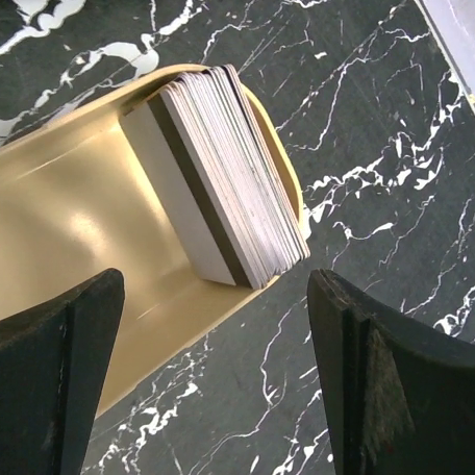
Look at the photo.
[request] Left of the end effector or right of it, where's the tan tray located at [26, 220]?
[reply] Pretty sure it's left.
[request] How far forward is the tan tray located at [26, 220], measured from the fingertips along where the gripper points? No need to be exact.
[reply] Still 3 cm.
